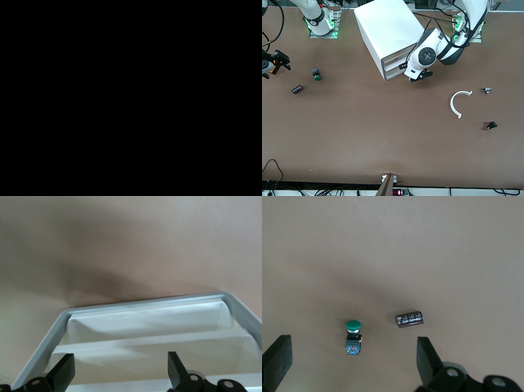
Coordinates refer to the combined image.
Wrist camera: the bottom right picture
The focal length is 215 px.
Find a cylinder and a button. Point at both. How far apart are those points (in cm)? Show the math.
Cylinder: pixel (409, 319), depth ~ 51.7 cm
Button: pixel (353, 338), depth ~ 52.6 cm
Gap across the image ~ 14.4 cm
Depth gap = 52.6 - 51.7 = 0.9 cm
Straight-line distance = sqrt(gap across the image**2 + depth gap**2) = sqrt(14.4**2 + 0.9**2) = 14.4 cm
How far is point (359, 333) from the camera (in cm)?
54.2
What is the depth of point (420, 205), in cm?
50.6
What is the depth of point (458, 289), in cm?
52.5
